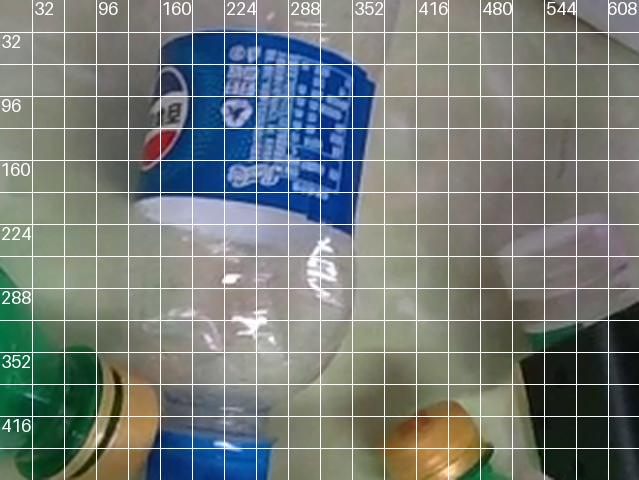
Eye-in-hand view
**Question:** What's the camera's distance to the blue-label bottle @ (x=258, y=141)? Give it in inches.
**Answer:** 8.5

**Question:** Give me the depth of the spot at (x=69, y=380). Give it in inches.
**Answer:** 8.1

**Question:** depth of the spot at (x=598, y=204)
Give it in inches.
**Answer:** 14.7

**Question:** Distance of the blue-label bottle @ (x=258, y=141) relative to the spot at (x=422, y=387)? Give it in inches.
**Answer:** 4.9

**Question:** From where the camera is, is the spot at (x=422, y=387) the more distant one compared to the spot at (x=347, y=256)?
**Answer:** Yes

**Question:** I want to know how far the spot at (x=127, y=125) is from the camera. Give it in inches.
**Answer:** 10.2

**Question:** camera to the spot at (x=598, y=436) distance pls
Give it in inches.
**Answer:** 10.0

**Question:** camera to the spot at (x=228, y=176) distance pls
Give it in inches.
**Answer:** 8.4

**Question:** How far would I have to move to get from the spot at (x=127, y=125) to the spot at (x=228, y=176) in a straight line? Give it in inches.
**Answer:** 2.3

